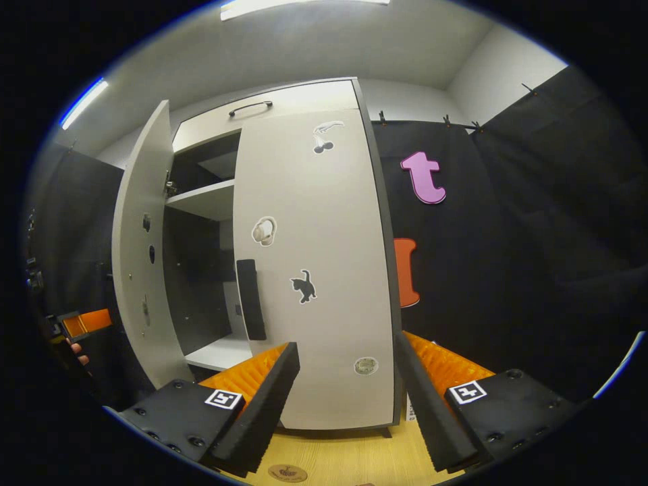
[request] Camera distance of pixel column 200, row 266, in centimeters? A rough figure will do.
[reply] 58 cm.
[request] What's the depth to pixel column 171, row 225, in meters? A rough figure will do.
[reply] 0.46 m.
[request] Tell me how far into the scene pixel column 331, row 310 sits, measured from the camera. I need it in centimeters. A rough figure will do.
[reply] 32 cm.
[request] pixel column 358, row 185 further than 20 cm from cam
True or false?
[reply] True.
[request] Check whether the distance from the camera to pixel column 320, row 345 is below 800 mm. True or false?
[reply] True.
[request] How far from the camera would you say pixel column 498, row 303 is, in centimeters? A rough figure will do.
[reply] 71 cm.
